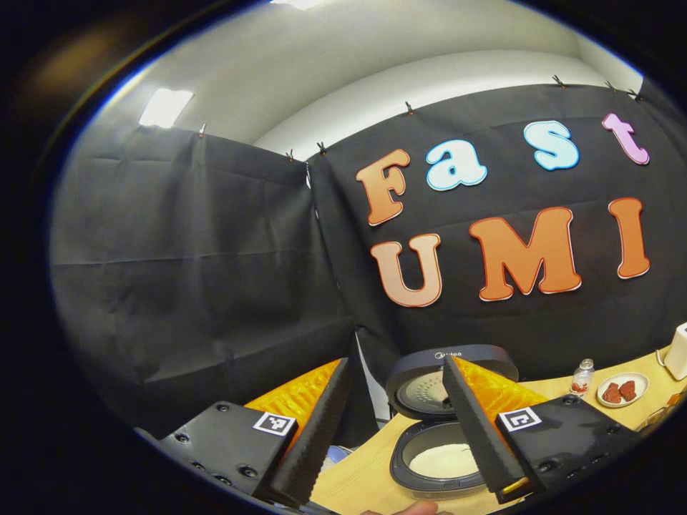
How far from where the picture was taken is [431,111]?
75.9 centimetres

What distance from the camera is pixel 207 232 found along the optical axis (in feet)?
2.314

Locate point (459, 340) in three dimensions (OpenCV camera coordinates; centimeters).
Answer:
(42.5, 36.5, 73.6)

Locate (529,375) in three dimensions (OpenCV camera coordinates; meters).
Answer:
(0.635, 0.503, 0.510)

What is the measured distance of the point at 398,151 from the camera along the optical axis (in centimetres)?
86.7

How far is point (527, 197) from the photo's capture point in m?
0.533

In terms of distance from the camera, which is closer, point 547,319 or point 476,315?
point 547,319

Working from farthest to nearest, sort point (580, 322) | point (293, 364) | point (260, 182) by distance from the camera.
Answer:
1. point (260, 182)
2. point (293, 364)
3. point (580, 322)

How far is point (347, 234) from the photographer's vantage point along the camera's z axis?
44.20 inches

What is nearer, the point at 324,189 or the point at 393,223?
the point at 393,223

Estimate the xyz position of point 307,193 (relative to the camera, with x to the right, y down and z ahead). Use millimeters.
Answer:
(-211, -398, 1217)

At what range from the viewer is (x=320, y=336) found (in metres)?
0.949

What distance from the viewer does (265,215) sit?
0.947 meters

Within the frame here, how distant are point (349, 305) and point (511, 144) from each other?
108.5 cm

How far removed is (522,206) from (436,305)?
1.712 feet

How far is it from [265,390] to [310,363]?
25.4 cm

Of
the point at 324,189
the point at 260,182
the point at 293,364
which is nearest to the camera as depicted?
the point at 293,364

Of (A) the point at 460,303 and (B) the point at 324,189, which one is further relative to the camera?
(B) the point at 324,189

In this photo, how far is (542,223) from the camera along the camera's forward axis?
500mm

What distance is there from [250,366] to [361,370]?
0.638 meters

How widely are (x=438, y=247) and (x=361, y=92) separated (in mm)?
1300

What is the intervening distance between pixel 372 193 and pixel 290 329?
2.402 ft

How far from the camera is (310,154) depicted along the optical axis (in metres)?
1.317
